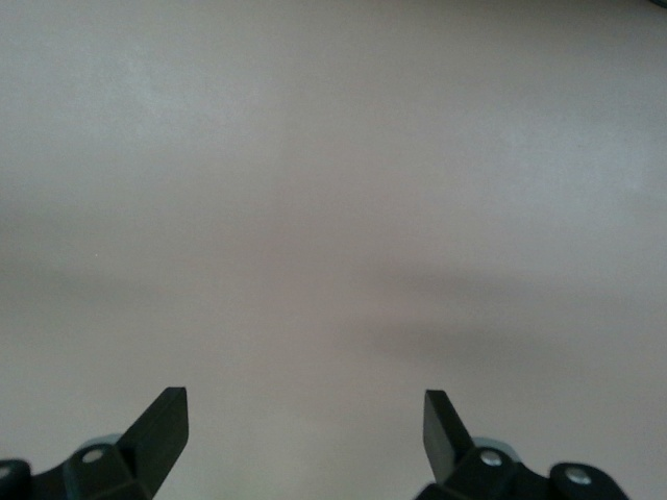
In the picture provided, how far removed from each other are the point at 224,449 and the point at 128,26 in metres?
0.584

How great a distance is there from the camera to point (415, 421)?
1.969 feet

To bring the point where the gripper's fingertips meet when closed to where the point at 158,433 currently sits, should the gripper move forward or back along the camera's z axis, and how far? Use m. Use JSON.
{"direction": "back", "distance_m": 0.039}

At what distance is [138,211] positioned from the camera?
52.4cm

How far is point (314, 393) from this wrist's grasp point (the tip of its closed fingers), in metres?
0.446

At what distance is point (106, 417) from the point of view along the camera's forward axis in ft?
1.901

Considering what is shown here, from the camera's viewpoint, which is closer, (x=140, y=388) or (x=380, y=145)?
(x=380, y=145)

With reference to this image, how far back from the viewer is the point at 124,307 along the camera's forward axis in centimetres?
54.8

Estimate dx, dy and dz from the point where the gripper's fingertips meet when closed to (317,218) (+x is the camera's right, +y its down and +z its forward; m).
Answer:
(-0.014, -0.104, 0.371)

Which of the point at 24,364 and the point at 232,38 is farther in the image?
the point at 24,364

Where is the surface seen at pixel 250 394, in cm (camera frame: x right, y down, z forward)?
(-12.4, 20.6, 58.1)

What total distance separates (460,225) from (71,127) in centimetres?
51.5

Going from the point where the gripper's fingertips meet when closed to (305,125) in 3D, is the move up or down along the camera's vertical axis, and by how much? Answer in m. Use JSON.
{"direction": "up", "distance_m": 0.220}

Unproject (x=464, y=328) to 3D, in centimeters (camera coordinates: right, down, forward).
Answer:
(18.2, 11.0, 57.3)

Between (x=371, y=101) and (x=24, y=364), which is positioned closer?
(x=371, y=101)

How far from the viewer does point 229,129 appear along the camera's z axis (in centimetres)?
50.8

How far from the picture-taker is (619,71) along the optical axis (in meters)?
0.512

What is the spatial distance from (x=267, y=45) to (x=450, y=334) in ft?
1.491

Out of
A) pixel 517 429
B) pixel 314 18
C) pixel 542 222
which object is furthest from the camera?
pixel 517 429

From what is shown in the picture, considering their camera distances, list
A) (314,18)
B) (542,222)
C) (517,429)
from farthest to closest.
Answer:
(517,429) > (542,222) > (314,18)

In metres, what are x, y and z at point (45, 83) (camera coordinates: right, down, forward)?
(-0.356, -0.206, 0.489)

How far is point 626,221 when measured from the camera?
21.71 inches

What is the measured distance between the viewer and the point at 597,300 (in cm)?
57.3

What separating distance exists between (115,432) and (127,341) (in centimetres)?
14.7

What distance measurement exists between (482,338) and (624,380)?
0.235 meters

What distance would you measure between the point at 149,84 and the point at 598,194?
60.3 cm

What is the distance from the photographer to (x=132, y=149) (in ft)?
1.667
